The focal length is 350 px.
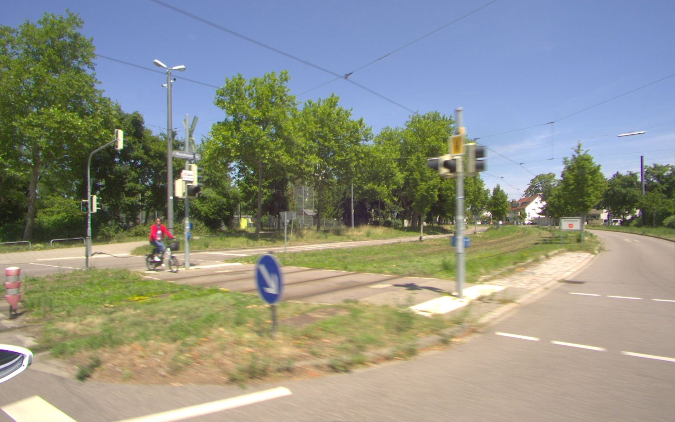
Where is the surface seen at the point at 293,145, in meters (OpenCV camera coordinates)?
(-3.84, -5.91, 29.61)

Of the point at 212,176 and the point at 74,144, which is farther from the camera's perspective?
the point at 212,176

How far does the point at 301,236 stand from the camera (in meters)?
31.3

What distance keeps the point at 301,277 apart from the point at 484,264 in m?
6.93

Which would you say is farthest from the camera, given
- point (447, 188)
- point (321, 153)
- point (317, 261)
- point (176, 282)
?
point (321, 153)

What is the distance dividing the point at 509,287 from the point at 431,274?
2439 mm

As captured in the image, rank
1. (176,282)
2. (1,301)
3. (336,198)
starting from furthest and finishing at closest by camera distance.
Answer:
(336,198)
(176,282)
(1,301)

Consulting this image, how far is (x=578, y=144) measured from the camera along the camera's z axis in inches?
927

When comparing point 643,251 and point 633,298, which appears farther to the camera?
point 643,251

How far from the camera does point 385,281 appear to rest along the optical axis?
371 inches

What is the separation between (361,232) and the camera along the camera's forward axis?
38115 mm

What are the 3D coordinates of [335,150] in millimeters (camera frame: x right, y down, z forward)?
(-201, -5976, 32172)

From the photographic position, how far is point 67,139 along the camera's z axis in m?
21.5

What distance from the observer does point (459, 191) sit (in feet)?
101

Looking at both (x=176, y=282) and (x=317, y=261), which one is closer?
(x=176, y=282)

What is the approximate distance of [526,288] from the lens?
8.24m

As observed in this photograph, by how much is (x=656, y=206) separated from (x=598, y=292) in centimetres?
5741

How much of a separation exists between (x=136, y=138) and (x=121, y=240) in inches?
362

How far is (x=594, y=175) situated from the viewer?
2302 centimetres

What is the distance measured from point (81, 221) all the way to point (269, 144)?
18164mm

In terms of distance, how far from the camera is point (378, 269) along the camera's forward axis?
1119 cm

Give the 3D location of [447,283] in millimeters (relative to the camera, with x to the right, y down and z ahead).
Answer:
(2793, 1612, 8771)

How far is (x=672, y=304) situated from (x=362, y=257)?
10813 mm
